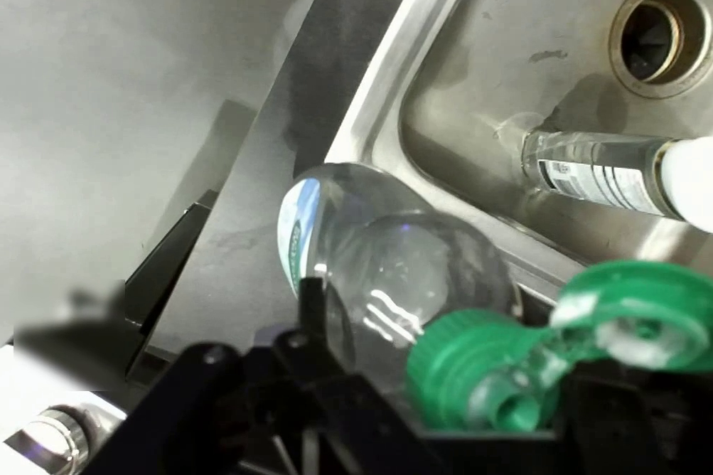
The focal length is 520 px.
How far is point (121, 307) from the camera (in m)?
0.507
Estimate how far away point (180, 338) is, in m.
0.437
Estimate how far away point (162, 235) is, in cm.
131.9
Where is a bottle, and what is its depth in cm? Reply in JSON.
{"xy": [684, 180], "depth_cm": 33.6}
